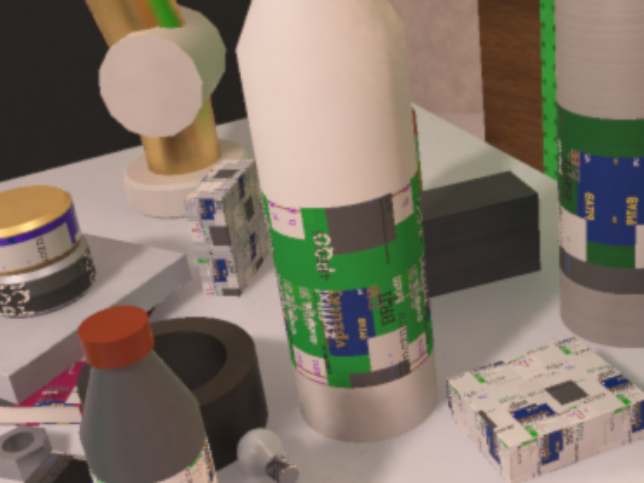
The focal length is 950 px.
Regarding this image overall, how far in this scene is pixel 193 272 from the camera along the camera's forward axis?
0.798 m

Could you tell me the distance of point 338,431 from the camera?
567 mm

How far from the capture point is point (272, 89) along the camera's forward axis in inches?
18.83

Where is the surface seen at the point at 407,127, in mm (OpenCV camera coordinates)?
(45, -60, 506)

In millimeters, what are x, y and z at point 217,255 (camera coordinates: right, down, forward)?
(-81, 11, 736)

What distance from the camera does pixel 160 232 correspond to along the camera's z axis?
2.887ft

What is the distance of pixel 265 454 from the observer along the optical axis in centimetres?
53.4

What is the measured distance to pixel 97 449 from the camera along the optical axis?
0.401 m

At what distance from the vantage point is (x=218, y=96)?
1.415 m

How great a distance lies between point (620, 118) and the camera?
1.811ft

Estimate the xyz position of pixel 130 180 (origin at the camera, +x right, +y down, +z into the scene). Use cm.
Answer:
(-18.4, -5.8, 91.4)

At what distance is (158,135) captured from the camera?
0.875 metres
